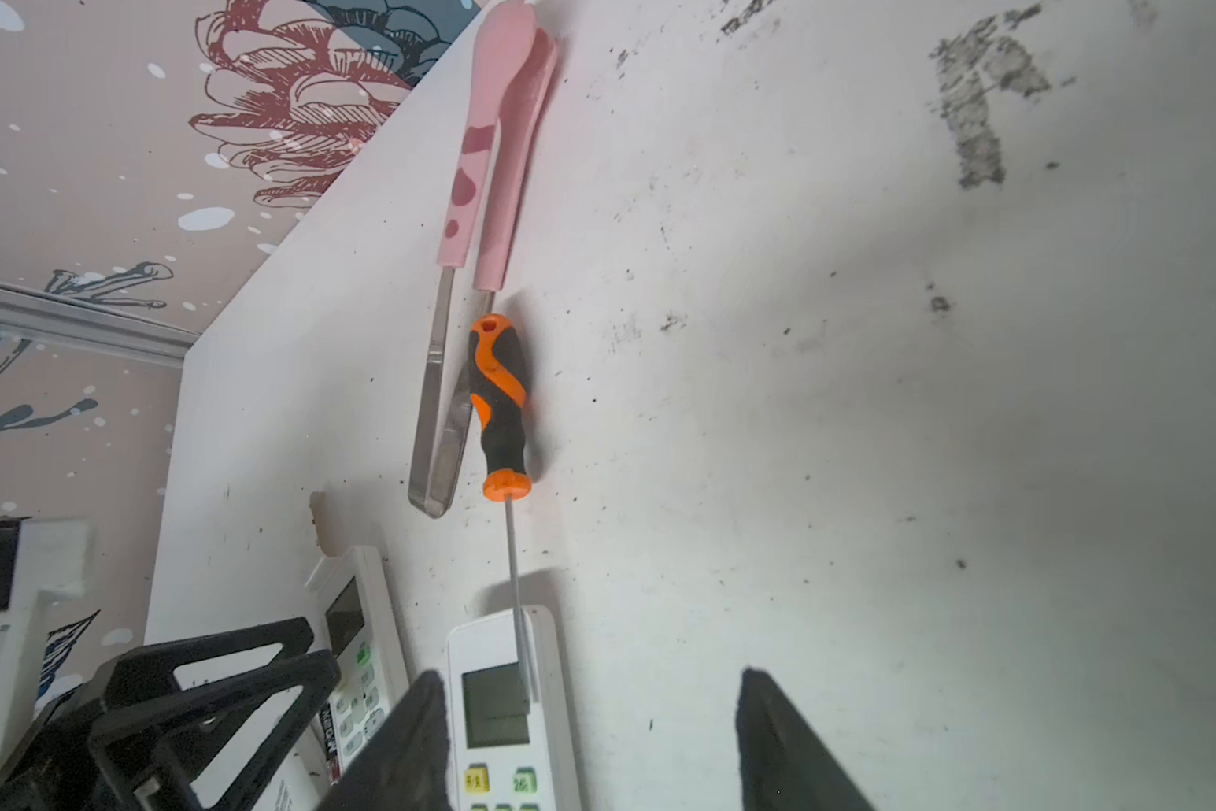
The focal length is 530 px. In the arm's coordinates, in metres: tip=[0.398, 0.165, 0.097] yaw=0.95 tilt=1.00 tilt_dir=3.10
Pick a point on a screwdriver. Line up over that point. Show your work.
Screwdriver: at (499, 370)
Where the gripper would land: (773, 649)
Error right in the image ~ -0.098 m
Error up in the image ~ 0.098 m
Image right, in the arm's axes = (cos(yaw), sin(yaw)) = (cos(0.95), sin(0.95)) = (0.582, 0.813)
Image up, in the arm's axes = (-sin(yaw), cos(yaw)) = (-0.813, 0.582)
Move = error right * image right + error up * image up = -0.098 * (0.582, 0.813) + 0.098 * (-0.813, 0.582) = (-0.137, -0.023) m
Target = tip + move = (0.398, 0.165) + (-0.137, -0.023) = (0.261, 0.142) m
Length of the move = sqrt((-0.137)**2 + (-0.023)**2) = 0.139 m
Lined up before moving (within 0.02 m)? 0.139 >= 0.02, so no
